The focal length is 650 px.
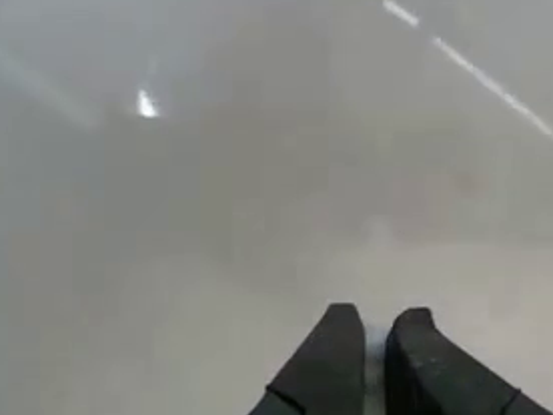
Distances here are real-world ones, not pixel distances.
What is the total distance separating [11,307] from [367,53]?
0.112m

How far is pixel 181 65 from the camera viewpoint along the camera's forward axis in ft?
0.534

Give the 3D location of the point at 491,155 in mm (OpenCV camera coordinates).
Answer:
(57, -14, 169)

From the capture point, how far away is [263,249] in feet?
0.563

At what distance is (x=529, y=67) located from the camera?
16.5 centimetres

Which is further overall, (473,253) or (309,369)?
(473,253)

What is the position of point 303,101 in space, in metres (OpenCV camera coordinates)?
(0.007, -0.026, 0.165)

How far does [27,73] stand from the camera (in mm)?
163

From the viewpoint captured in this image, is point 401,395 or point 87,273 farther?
point 87,273

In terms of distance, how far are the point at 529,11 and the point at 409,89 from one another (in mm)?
36

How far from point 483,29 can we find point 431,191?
1.69 inches

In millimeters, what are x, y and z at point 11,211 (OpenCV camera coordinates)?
(-66, 1, 169)

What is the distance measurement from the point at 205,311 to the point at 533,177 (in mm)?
95

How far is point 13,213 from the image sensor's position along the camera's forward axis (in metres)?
0.169

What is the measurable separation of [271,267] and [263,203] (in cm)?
1.7

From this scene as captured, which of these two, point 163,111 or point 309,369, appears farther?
point 163,111

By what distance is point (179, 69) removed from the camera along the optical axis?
0.163m

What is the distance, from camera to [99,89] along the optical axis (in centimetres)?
16.4

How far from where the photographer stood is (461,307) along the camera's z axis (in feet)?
0.585

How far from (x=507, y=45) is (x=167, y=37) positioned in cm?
8.5

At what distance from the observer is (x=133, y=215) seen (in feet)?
0.556
